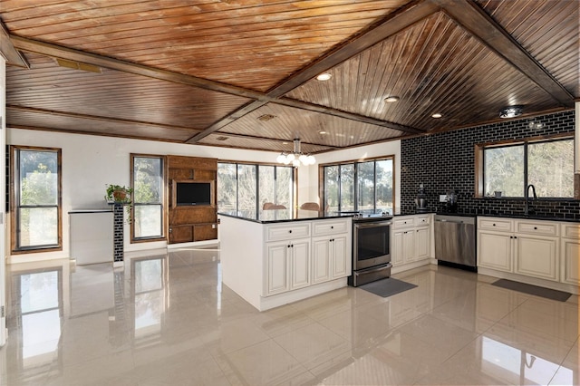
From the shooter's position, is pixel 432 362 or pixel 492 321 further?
pixel 492 321

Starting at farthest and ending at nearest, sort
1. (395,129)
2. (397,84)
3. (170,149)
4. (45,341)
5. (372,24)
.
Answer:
(170,149), (395,129), (397,84), (45,341), (372,24)

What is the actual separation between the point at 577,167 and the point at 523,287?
1722mm

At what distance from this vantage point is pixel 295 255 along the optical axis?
3.33 meters

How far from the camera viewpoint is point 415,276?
4.36 meters

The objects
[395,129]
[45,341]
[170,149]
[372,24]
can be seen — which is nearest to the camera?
[372,24]

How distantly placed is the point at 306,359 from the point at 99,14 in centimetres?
295

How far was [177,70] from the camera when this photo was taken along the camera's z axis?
9.48 feet

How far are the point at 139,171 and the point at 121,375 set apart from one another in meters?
5.18

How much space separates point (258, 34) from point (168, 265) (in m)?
4.22

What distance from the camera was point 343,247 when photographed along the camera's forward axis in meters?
3.80

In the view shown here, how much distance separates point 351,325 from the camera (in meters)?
2.76

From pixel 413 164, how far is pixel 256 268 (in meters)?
4.28

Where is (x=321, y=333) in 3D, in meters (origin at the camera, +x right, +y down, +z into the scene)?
(0.29, 1.31, 2.61)

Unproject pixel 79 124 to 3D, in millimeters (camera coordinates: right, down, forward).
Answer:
(-3829, -1243, 5094)

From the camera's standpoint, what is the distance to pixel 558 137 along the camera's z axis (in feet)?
13.3

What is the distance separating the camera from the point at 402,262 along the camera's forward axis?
4602 mm

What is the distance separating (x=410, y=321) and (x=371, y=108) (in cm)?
287

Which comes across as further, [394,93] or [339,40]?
[394,93]

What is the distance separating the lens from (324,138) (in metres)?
6.42

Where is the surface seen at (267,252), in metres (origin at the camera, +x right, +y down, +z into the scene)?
(-0.25, 0.66, 3.10)

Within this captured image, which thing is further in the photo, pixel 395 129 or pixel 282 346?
pixel 395 129

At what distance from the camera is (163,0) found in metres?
1.81
